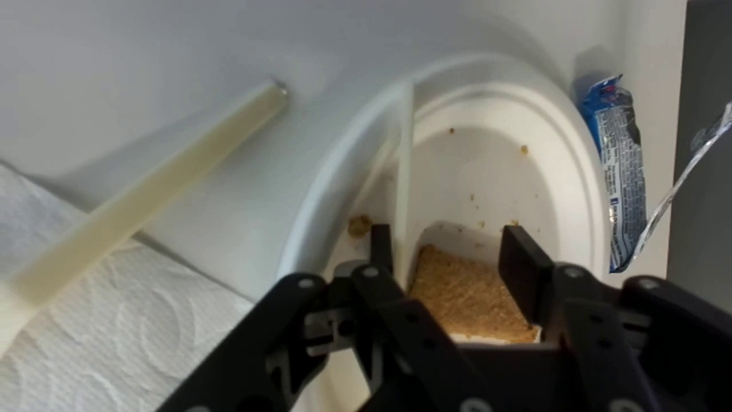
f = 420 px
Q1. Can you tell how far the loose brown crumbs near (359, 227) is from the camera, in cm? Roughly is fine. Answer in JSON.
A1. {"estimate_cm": 16}

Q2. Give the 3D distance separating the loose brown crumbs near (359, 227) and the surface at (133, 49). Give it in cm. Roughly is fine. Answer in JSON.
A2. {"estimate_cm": 9}

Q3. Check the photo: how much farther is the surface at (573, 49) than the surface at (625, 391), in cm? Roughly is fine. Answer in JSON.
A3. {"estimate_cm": 16}

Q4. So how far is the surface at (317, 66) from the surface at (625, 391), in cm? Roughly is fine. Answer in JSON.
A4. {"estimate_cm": 13}

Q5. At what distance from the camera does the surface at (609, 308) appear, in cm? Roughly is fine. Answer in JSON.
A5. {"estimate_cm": 10}

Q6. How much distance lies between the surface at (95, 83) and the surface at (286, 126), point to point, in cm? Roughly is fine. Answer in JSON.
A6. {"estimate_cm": 5}

